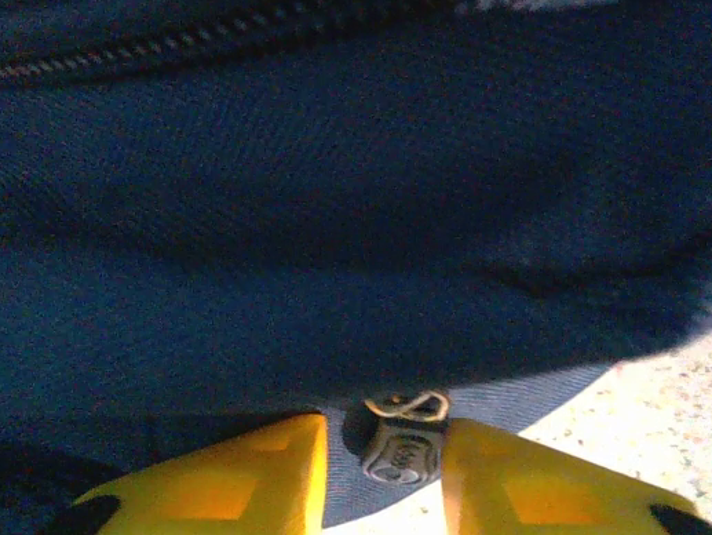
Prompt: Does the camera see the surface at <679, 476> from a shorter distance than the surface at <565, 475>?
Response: No.

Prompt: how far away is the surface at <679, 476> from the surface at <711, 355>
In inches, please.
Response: Around 1.8 in.

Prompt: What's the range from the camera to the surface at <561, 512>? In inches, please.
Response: Around 2.8 in.

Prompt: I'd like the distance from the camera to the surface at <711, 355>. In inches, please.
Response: Around 7.7 in.

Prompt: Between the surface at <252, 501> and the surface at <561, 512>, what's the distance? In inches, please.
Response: Around 1.6 in.

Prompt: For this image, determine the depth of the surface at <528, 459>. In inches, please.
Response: Around 2.9 in.

